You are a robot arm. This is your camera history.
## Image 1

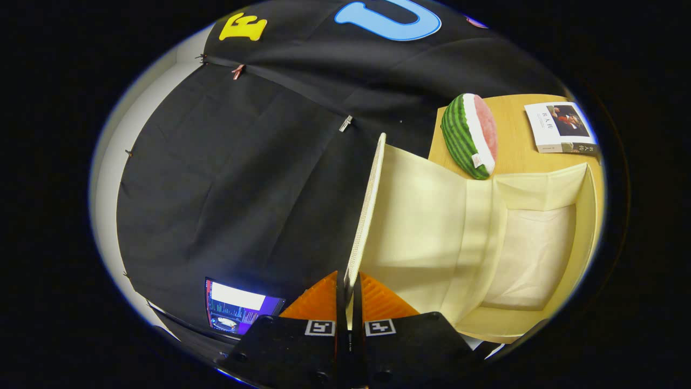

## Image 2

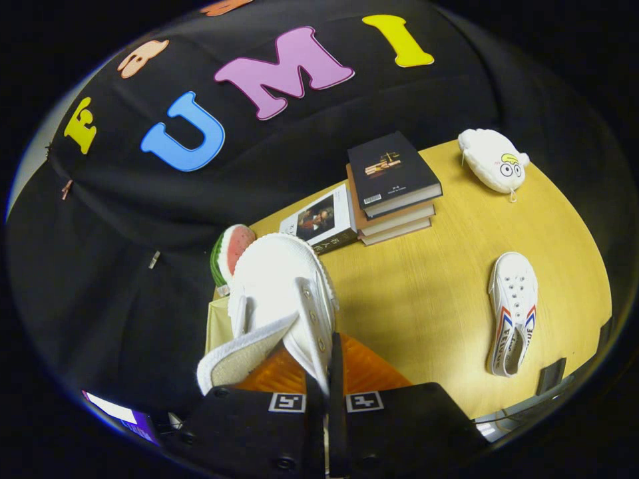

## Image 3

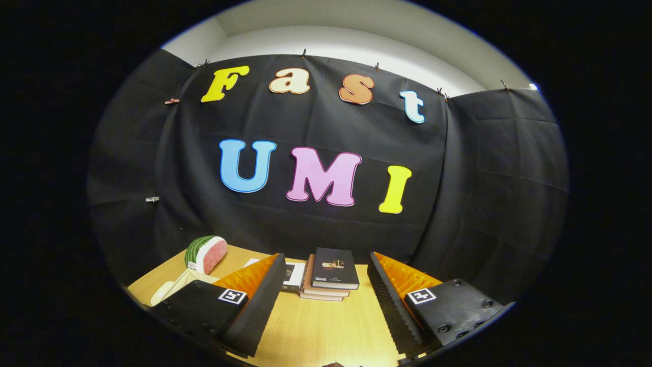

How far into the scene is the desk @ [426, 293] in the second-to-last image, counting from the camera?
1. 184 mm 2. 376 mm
2. 376 mm
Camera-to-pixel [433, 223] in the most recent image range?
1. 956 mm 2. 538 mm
1. 956 mm
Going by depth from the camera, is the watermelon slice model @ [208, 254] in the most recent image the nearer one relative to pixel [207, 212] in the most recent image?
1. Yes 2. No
1. Yes
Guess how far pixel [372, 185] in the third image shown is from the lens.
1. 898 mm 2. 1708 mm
1. 898 mm
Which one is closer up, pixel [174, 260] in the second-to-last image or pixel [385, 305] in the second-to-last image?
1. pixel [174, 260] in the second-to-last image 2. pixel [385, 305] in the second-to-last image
2. pixel [385, 305] in the second-to-last image
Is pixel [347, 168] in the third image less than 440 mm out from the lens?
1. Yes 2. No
2. No
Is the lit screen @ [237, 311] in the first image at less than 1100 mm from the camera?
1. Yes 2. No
1. Yes
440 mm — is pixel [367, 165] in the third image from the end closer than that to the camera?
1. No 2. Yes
1. No
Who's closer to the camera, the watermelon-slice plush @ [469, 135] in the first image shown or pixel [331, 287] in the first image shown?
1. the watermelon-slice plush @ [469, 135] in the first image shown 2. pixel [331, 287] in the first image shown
2. pixel [331, 287] in the first image shown
